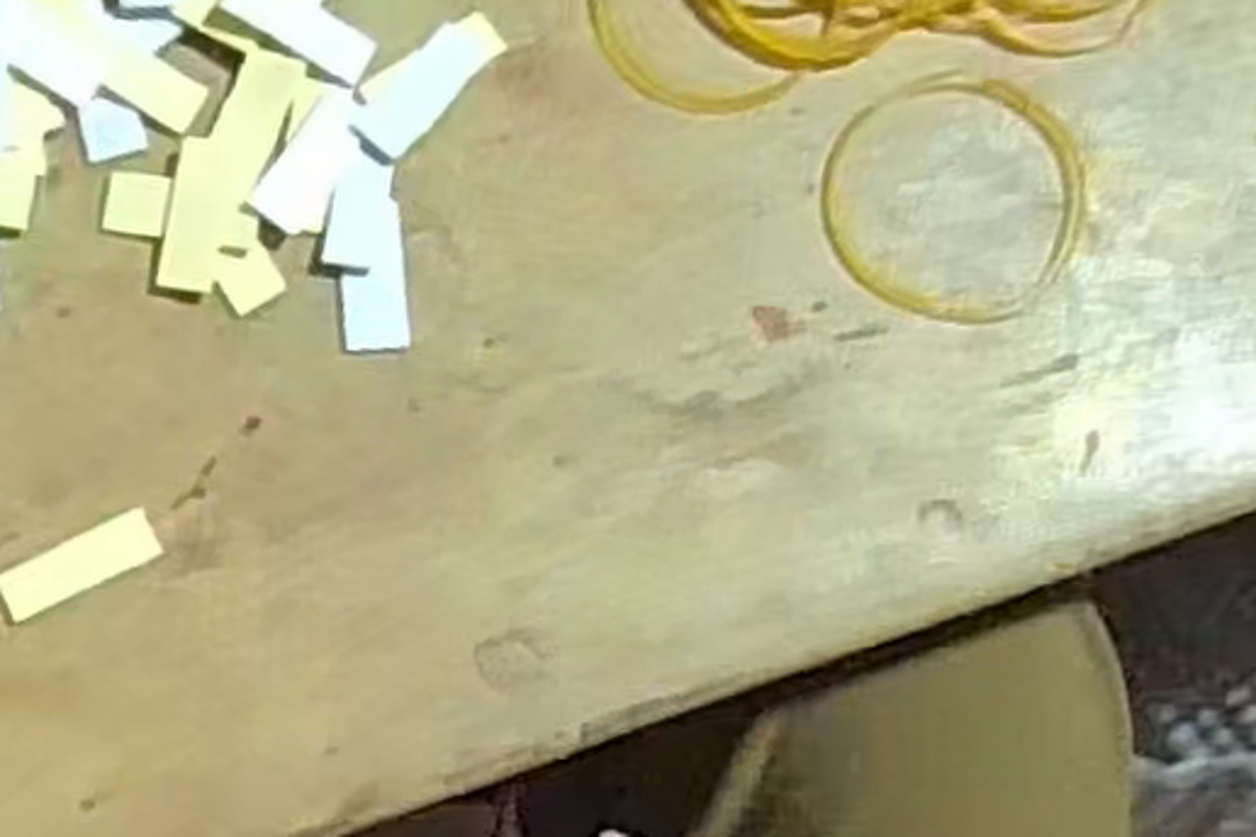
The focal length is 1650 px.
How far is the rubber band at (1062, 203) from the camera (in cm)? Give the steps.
Edge pixels: (816, 203), (1092, 203)
True span ≈ 5.2 cm
Apparent span = 1092 - 816 = 276 px
Distance from the camera = focal length · true span / apparent span = 1650 · 5.2 / 276 = 31.1 cm
